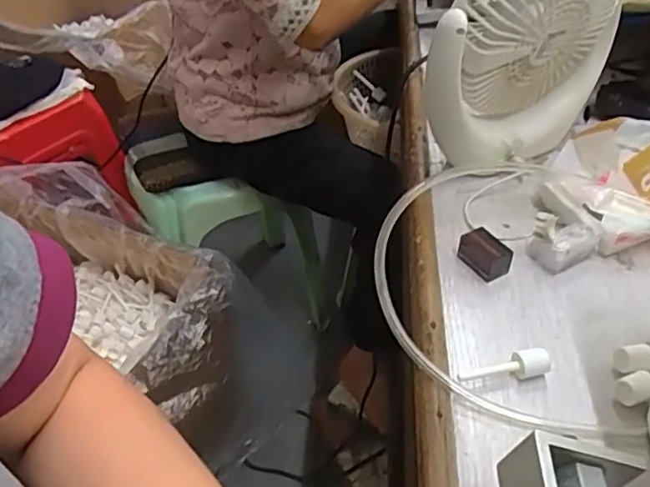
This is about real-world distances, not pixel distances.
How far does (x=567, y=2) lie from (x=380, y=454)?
0.826 m

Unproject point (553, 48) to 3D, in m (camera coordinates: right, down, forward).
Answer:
(0.203, -0.173, 0.549)

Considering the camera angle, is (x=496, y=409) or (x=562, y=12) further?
(x=562, y=12)

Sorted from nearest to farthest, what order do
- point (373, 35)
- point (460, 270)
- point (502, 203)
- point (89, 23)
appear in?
point (460, 270) → point (502, 203) → point (373, 35) → point (89, 23)

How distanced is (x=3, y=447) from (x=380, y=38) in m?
1.080

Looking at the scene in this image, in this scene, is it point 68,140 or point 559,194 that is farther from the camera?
point 68,140

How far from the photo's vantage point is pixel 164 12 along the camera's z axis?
5.326ft

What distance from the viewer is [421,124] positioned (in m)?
0.642

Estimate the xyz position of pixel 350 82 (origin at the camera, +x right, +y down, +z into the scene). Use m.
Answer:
(0.048, -0.302, 1.158)

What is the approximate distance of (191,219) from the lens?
1062mm

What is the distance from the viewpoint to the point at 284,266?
5.217ft

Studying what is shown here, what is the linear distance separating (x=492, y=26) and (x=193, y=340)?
507 millimetres

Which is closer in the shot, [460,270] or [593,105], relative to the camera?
[460,270]

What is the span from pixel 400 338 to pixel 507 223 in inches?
7.07

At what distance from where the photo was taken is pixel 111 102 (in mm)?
1338

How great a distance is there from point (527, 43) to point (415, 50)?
0.972 feet

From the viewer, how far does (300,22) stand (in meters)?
0.742

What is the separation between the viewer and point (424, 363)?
1.384 ft

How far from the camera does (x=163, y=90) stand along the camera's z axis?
1.517m

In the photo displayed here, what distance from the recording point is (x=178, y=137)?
112.1cm

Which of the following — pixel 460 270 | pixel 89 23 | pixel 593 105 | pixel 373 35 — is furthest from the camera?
pixel 89 23

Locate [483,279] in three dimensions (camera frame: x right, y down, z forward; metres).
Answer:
(0.128, 0.029, 0.502)

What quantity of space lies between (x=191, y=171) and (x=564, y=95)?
670mm
